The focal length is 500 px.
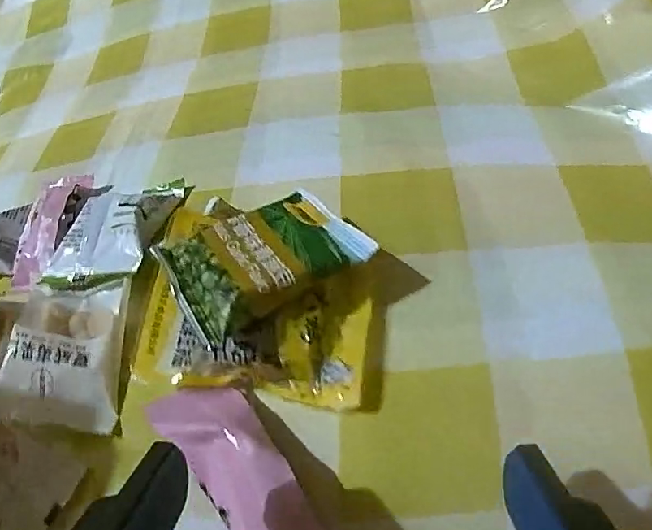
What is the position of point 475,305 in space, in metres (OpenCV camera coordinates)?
(0.058, 0.015, 0.189)

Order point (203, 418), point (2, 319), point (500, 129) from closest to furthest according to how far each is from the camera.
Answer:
point (203, 418) → point (2, 319) → point (500, 129)

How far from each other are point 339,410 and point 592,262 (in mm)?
124

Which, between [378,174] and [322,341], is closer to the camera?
[322,341]

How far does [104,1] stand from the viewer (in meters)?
0.414

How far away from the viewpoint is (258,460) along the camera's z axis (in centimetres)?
14.7

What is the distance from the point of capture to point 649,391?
15.4 cm

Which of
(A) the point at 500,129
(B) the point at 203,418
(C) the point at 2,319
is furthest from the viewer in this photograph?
(A) the point at 500,129

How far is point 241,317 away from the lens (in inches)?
6.59

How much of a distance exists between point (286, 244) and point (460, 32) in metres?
0.237

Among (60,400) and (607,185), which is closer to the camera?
(60,400)

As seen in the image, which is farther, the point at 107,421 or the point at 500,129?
the point at 500,129

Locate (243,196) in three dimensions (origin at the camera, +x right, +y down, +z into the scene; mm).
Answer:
(-41, -35, 249)

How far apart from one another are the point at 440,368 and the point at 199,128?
21.2 centimetres

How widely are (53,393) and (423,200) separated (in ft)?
0.603

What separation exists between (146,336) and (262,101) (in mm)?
180

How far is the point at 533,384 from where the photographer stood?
165 millimetres

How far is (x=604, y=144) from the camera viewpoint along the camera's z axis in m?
0.239

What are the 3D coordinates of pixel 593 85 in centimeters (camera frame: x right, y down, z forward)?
(15.9, -11.3, 25.8)

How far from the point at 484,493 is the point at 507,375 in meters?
0.044

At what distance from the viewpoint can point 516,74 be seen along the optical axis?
0.937ft

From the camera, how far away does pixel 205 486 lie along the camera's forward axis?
6.09 inches

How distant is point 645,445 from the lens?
14.2 centimetres
